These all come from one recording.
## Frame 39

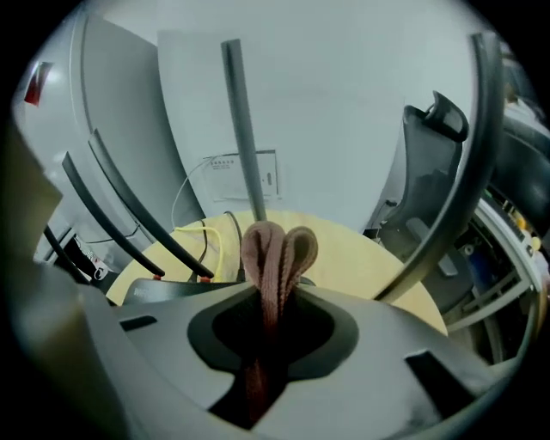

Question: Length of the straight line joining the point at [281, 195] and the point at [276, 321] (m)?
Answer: About 0.491 m apart.

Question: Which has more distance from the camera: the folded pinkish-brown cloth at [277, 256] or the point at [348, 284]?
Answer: The point at [348, 284] sits farther back.

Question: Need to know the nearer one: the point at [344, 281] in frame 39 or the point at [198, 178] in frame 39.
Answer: The point at [344, 281] in frame 39 is nearer.

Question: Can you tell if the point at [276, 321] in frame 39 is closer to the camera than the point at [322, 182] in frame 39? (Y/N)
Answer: Y.

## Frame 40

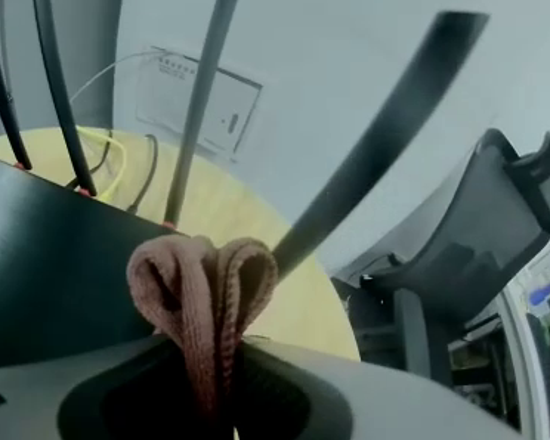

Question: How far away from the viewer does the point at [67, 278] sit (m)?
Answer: Depth: 0.091 m.

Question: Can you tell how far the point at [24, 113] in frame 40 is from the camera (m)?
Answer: It's about 0.266 m away.

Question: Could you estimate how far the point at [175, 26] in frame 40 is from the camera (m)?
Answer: It's about 0.362 m away.

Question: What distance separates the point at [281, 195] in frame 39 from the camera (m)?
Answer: Close to 0.540 m.

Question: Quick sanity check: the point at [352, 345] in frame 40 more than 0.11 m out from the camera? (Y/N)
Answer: Y.

